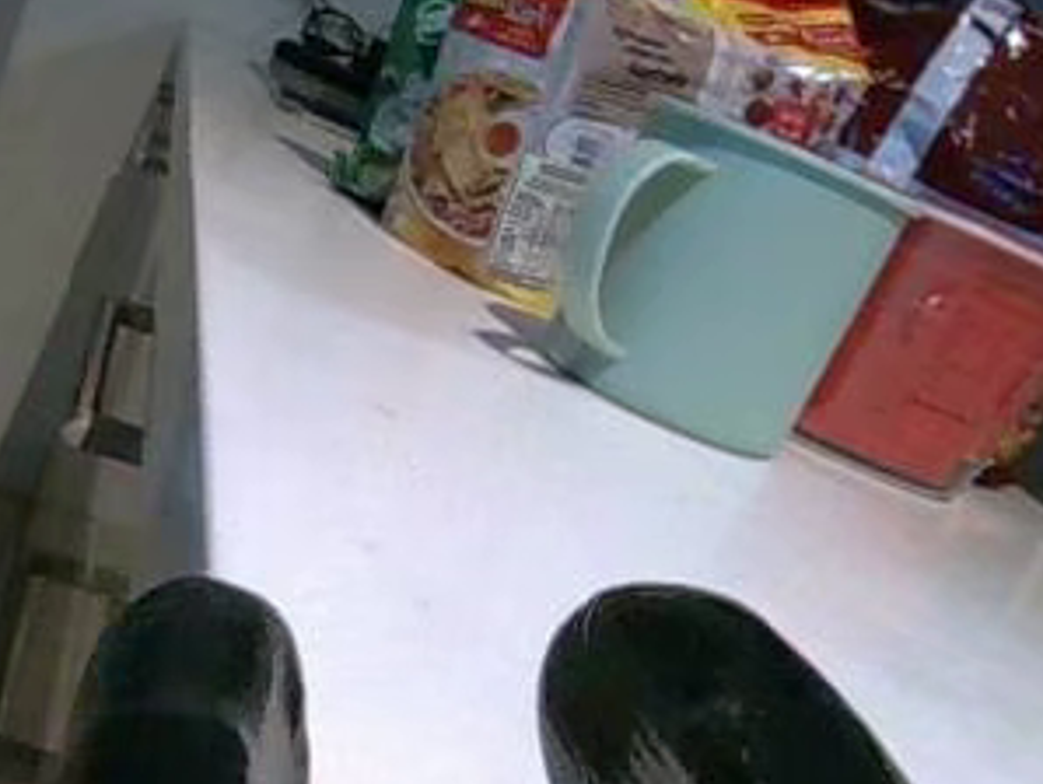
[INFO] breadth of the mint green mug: 8.4 centimeters
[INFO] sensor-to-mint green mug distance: 38.7 centimeters
